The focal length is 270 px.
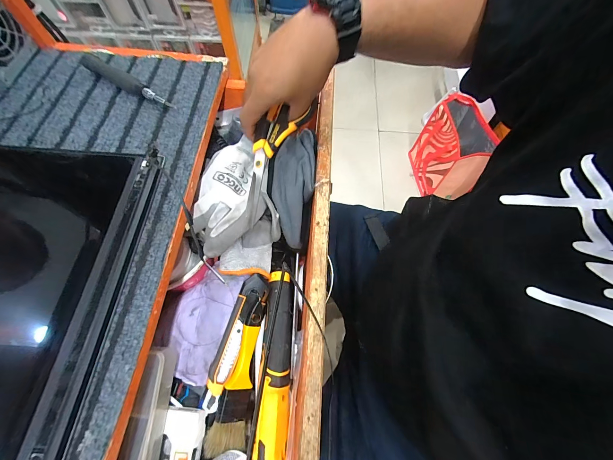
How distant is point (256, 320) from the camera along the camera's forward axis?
0.343 meters

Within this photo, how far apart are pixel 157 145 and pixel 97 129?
8.1 cm

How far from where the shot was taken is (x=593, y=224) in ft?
0.587

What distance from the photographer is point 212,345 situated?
0.362 m

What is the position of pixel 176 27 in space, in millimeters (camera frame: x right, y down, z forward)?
(-379, -594, 803)

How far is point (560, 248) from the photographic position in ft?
0.636

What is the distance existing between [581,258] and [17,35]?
0.660m

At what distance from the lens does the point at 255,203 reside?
1.213ft

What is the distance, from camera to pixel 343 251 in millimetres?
521

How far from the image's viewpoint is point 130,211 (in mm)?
287

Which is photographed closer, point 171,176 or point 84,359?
point 84,359

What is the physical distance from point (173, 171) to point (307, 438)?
0.297m

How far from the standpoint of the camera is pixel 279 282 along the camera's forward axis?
15.38 inches

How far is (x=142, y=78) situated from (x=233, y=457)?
19.14 inches

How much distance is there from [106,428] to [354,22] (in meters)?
0.400

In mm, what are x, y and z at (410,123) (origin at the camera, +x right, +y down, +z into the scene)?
(535, -552, 1415)

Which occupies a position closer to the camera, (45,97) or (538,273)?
(538,273)

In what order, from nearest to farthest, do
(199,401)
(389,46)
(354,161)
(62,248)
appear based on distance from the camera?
(389,46), (199,401), (62,248), (354,161)

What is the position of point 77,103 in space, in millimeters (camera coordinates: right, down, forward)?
(-296, -163, 354)

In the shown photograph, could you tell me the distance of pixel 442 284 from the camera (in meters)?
0.272

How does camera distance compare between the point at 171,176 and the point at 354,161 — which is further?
the point at 354,161

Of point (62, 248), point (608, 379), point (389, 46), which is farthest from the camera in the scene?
point (62, 248)

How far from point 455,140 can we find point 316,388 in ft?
3.424
